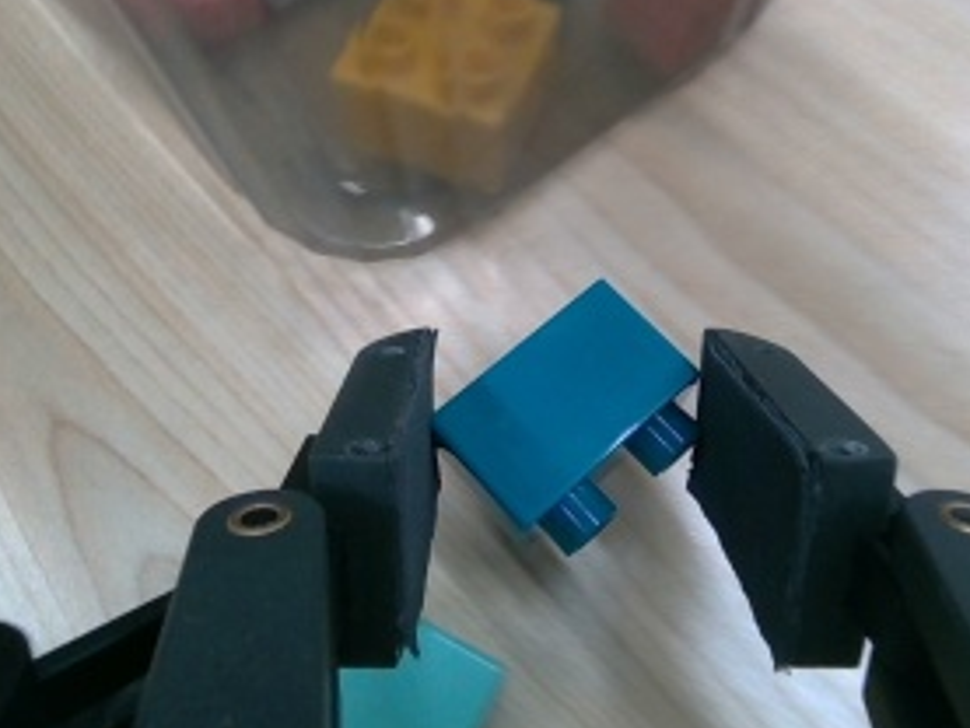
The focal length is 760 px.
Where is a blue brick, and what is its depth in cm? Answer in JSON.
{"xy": [562, 407], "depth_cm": 9.2}
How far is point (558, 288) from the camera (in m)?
0.141
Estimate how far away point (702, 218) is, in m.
0.146
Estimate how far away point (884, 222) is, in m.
0.145
